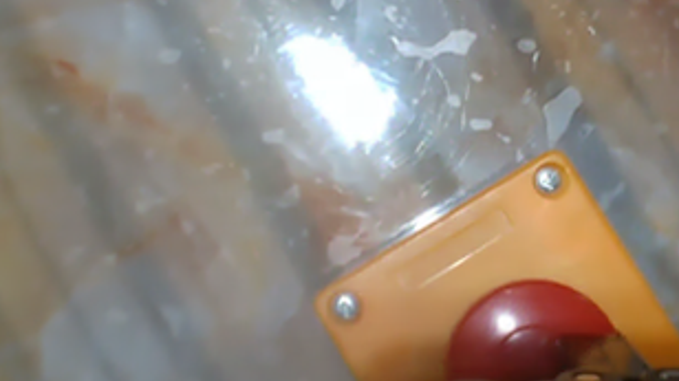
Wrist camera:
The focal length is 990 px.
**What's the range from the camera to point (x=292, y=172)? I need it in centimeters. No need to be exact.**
31 cm

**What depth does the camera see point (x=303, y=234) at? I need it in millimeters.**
306 mm

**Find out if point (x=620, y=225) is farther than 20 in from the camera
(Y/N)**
N

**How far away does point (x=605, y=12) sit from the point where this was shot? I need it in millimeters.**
303 mm

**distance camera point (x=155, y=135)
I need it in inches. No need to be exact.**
12 in

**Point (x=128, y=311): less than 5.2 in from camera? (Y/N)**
N

